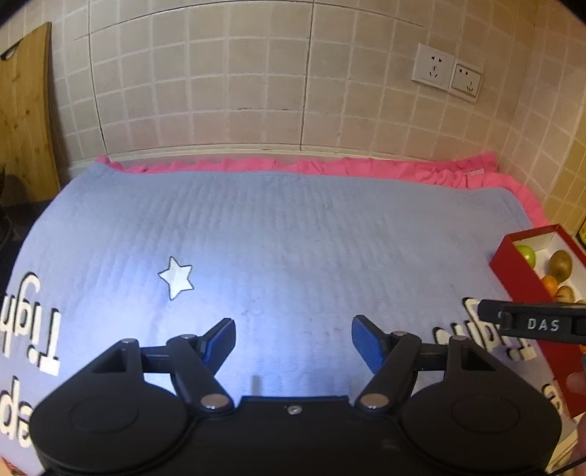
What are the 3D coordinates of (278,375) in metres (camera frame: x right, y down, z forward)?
(-0.013, 0.125, 0.259)

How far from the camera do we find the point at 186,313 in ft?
0.98

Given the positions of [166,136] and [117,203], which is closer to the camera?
[117,203]

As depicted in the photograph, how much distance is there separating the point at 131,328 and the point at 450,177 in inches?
25.57

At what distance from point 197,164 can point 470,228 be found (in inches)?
21.62

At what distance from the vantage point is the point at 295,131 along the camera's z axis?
0.49 meters

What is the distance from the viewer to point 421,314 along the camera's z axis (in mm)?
314

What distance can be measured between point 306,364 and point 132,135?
523mm

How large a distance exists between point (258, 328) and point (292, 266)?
0.329 ft

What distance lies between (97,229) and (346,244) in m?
0.38

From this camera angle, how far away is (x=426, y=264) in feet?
1.23

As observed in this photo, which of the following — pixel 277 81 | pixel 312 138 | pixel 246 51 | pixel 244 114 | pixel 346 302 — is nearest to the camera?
pixel 346 302

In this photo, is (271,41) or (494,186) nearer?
(271,41)

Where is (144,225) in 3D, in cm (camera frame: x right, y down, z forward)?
(-22.4, -4.3, 37.2)

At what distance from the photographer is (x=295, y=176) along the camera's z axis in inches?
19.78

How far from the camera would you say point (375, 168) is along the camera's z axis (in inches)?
20.59

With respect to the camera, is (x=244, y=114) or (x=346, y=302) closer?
(x=346, y=302)

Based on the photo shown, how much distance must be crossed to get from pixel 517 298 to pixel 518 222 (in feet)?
0.77

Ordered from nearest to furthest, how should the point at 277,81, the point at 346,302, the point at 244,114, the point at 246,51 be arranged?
the point at 346,302 < the point at 246,51 < the point at 277,81 < the point at 244,114

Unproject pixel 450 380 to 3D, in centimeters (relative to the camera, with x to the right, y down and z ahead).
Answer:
(4.5, 3.6, 6.1)

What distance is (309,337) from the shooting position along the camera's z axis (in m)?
0.29

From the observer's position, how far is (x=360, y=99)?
0.44 m

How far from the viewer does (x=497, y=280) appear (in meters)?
0.35
